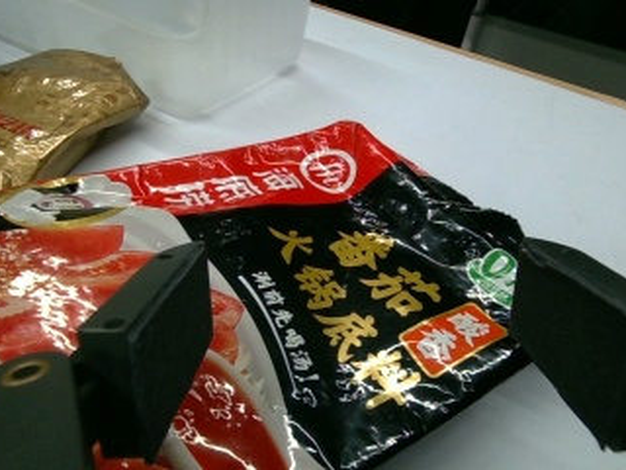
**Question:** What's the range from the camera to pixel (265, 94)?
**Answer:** 296 mm

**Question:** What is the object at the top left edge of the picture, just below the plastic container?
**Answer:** It is a crinkled, shiny gold packet.

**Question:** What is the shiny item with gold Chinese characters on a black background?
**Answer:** It is a packet of tomato hot pot soup base.

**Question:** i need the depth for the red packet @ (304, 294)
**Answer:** 141 mm

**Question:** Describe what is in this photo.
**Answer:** A shiny black and red food packet with Chinese writing and pictures of sliced tomato lies on a white table, between the two black fingers of a gripper. Behind it are a crinkled gold packet on the left and a translucent plastic container.

